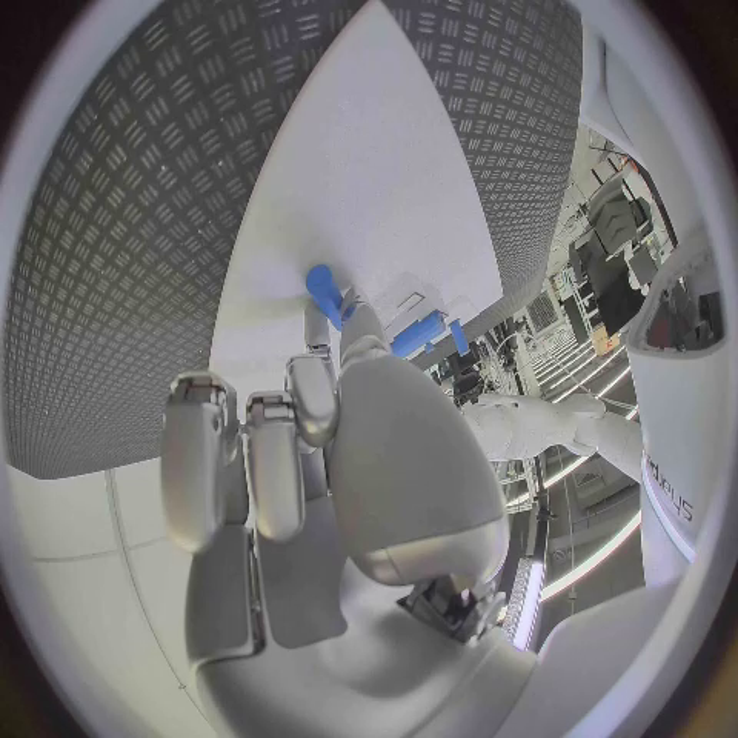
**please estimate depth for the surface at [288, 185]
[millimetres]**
67 mm

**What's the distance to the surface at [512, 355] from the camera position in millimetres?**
732 mm

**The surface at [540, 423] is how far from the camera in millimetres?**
360 mm

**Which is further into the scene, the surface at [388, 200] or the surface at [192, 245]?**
the surface at [388, 200]

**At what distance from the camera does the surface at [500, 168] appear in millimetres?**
93 mm

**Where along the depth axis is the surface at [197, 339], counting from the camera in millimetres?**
117 mm

